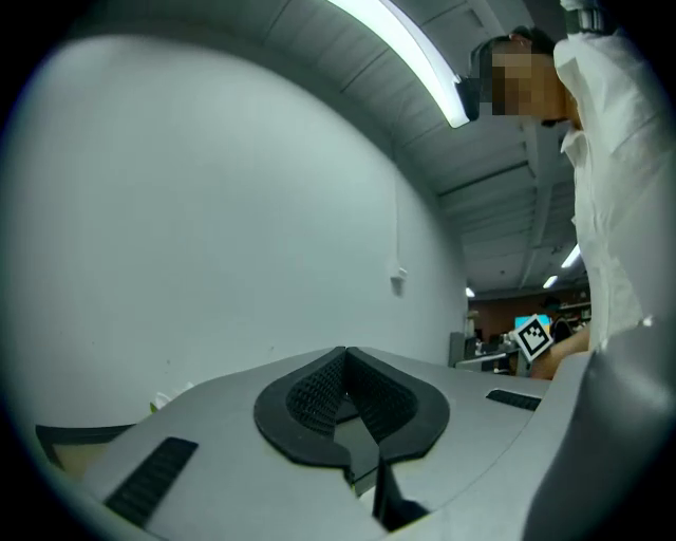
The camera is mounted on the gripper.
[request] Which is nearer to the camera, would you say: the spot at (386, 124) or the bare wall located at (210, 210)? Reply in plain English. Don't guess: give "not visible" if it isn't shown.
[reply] It looks like the bare wall located at (210, 210) is nearer.
